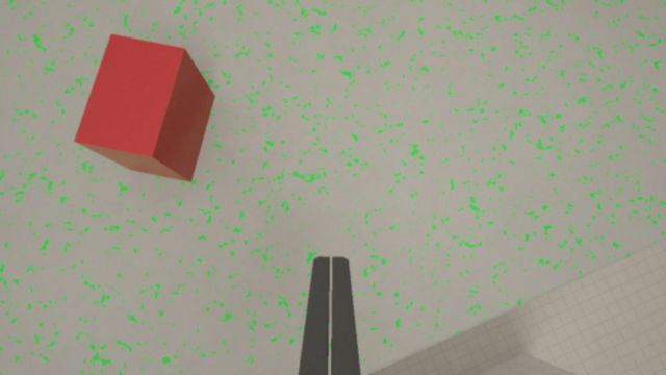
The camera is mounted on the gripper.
Give me the depth of the block at pixel <147, 108>. 17.1 centimetres
Give me the depth of the point at <104, 218>. 21.2 centimetres
Give me the depth of the point at <564, 81>. 23.3 centimetres
Give me the depth of the point at <470, 314>. 20.6 centimetres
